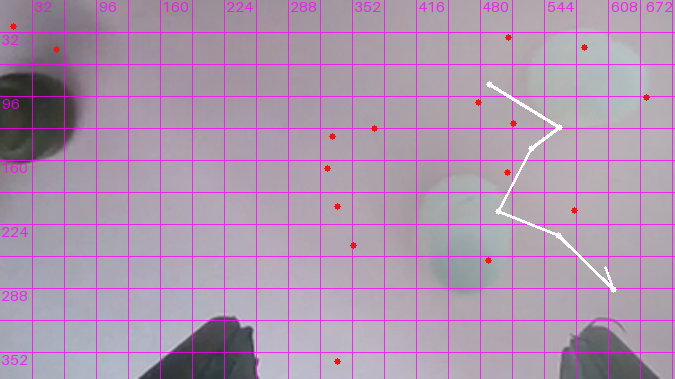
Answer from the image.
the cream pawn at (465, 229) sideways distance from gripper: Right by 0.007 m.
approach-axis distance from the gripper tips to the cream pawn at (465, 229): 0.018 m.
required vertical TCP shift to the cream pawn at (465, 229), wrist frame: Up by 0.008 m.
